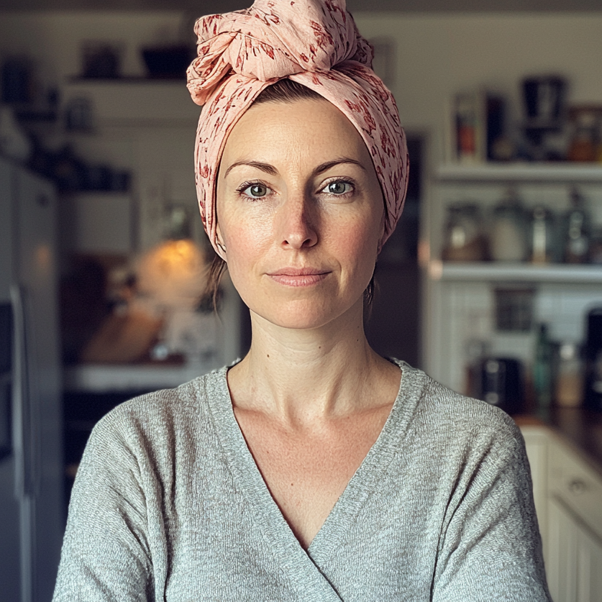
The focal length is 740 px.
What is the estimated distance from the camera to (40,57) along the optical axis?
12.5 ft

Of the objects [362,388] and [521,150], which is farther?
[521,150]

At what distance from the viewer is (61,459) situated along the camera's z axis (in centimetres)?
347

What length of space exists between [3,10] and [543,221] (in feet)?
9.46

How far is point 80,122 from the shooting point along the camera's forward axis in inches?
151

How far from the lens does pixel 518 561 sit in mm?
878

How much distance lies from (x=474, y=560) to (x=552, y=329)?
3.09 m

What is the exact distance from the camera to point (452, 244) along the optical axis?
3.54 meters

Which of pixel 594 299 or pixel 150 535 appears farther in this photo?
pixel 594 299

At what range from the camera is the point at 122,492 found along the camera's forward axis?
901 mm

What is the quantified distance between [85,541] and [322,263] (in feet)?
1.41

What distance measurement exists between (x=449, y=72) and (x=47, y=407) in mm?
2527

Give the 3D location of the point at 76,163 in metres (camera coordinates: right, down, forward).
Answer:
(-1.17, -0.71, 3.85)

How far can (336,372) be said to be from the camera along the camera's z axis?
3.27ft

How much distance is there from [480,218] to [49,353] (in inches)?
84.8

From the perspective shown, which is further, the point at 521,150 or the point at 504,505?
the point at 521,150

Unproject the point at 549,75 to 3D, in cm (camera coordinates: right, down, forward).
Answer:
(127, -115, 373)

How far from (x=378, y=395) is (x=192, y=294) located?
304cm

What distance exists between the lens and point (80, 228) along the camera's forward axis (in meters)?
3.88

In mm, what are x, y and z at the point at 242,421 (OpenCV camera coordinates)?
(-78, 161, 996)

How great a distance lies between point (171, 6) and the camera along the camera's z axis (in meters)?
3.67
